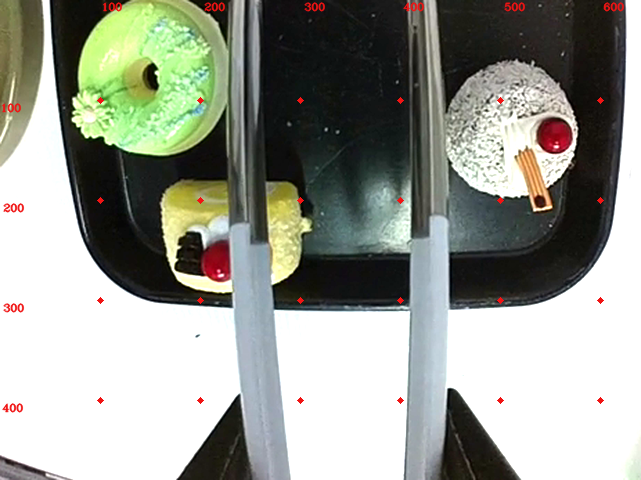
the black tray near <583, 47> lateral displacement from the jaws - 3.9 inches right.
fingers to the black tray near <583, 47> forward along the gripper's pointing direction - 4.8 inches.
